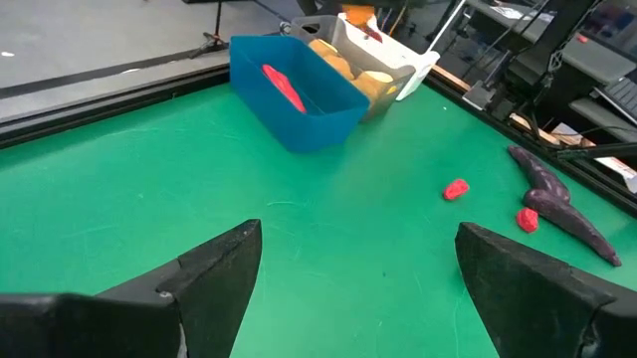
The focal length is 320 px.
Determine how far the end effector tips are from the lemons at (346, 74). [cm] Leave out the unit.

43.6

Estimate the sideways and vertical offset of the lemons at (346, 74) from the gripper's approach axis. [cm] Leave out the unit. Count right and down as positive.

2.8, -4.3

